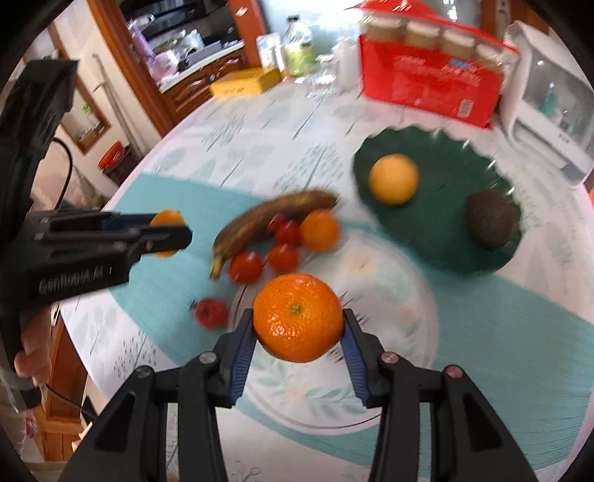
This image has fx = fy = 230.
[request] Which lies at the greater depth: point [355, 397] or point [461, 126]? Answer in a sentence.
[reply] Point [461, 126] is deeper.
[request] nearer the camera? point [292, 308] or point [402, 287]
Tell me briefly.
[reply] Point [292, 308], by the look of it.
[request] Range to point [408, 156]? Measure in centimeters. Tell me briefly.
[reply] Somewhere near 26.9 cm.
